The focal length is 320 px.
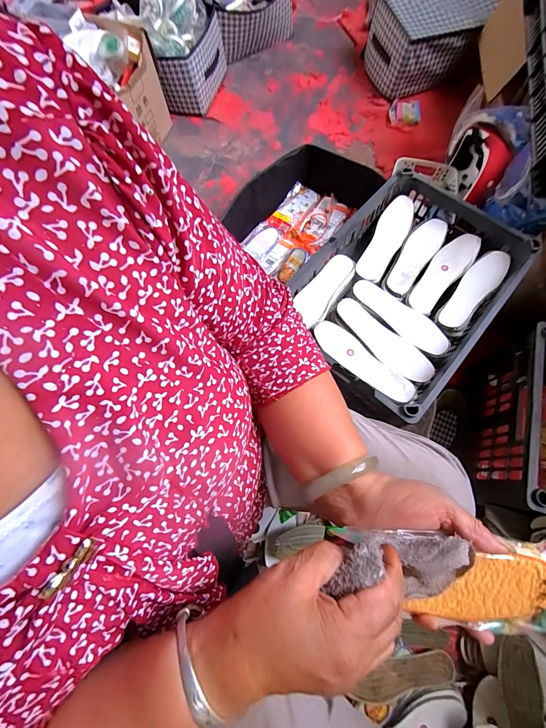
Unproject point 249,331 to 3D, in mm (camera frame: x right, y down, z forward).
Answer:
(-22, -30, 290)

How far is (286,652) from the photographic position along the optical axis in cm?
17.0

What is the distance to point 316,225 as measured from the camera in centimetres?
95.8

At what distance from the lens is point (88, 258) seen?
15.1cm

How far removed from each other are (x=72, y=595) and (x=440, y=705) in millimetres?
819

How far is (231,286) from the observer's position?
0.25m

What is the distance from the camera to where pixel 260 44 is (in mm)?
1473

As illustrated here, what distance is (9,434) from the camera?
0.14m

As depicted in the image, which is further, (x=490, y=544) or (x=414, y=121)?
(x=414, y=121)

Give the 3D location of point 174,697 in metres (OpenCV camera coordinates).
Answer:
(-0.055, 0.185, 0.176)

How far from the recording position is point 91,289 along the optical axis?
0.490 feet

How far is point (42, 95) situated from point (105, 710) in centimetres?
31.5

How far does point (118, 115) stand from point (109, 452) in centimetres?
16.6

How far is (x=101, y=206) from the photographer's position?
0.15 meters

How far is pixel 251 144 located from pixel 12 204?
131.1 cm

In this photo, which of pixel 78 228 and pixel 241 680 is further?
pixel 241 680

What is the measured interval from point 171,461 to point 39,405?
8.2 centimetres

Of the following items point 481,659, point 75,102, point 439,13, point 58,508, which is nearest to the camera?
point 75,102

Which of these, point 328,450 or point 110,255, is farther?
point 328,450

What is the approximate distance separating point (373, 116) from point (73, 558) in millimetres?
1551

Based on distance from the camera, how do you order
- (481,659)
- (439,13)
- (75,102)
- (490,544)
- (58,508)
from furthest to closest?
1. (439,13)
2. (481,659)
3. (490,544)
4. (58,508)
5. (75,102)

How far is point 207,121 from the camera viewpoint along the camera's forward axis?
4.043ft

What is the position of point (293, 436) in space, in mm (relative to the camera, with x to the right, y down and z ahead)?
(18, 67, 292)
